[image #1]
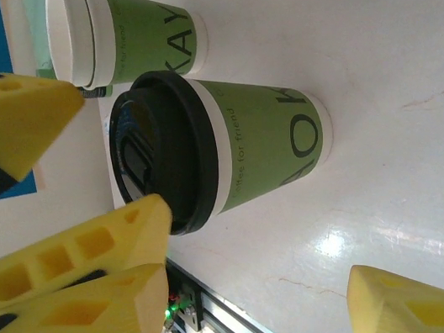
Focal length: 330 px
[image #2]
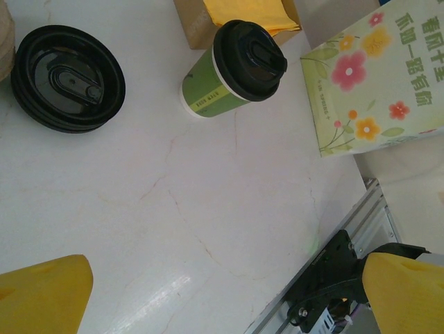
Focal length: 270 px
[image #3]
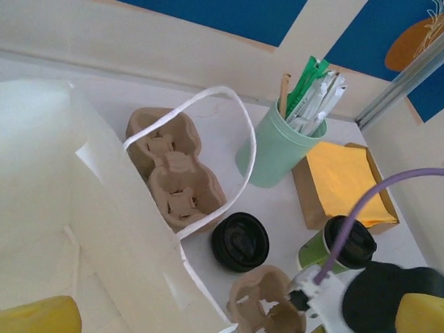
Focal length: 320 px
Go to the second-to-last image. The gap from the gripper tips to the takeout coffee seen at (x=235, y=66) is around 9 in.
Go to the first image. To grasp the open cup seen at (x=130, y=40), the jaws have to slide left.
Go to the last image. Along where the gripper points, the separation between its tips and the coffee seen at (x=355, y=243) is 13 in.
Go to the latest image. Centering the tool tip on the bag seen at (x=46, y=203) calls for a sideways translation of 8 in left.
